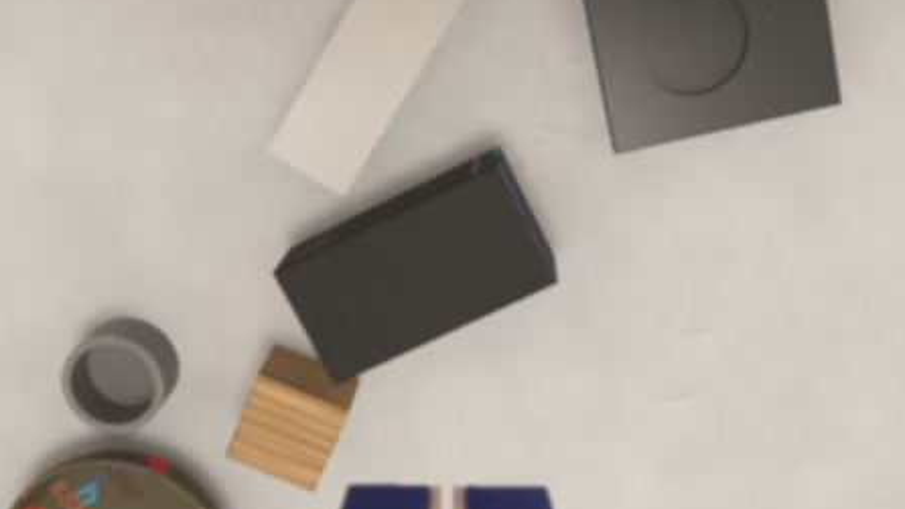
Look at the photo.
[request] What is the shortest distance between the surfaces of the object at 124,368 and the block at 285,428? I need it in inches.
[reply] 1.0
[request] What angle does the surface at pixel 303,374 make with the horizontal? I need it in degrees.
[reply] 90
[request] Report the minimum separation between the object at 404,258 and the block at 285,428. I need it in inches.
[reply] 0.3
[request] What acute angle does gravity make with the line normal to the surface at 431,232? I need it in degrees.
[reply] 0
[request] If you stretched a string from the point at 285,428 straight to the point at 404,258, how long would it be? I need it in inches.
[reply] 2.7
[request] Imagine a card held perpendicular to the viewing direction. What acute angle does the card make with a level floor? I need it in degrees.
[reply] 15
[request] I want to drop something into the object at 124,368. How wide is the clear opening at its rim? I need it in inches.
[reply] 1.1
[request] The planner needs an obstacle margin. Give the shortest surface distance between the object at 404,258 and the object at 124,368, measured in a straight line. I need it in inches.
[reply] 2.1
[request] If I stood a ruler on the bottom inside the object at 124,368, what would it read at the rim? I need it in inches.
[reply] 0.6
